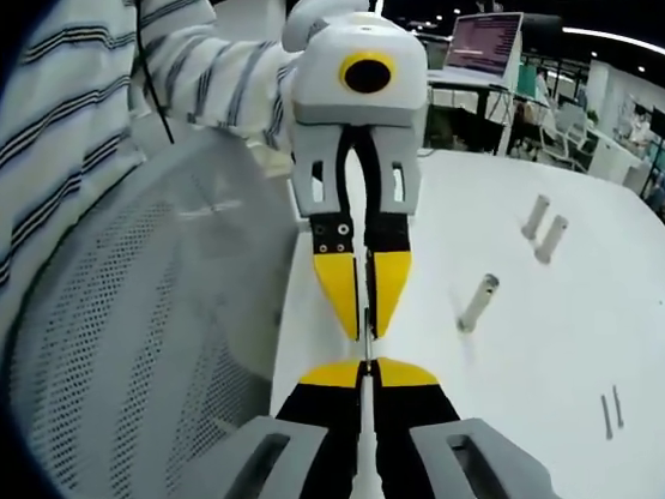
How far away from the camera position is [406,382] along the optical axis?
0.083 metres

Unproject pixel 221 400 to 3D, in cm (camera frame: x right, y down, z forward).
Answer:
(-9.5, 12.2, 16.8)

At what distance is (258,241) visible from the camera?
10.15 inches

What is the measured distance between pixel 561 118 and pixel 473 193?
2530 millimetres

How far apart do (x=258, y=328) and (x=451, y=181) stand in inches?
14.65

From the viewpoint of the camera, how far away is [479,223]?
0.303 metres

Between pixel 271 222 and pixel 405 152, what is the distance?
0.185 metres

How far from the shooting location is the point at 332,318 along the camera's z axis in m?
0.217

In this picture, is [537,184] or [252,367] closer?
[252,367]

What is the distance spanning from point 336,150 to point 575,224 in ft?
1.457

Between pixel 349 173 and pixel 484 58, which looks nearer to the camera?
pixel 349 173

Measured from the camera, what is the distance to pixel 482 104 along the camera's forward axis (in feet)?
2.084

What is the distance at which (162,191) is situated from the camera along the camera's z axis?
172 millimetres

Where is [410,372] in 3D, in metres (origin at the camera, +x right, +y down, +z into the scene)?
(0.030, 0.049, 0.090)

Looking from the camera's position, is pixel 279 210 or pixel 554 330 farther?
pixel 279 210

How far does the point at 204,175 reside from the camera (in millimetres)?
212

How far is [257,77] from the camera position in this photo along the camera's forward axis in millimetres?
194
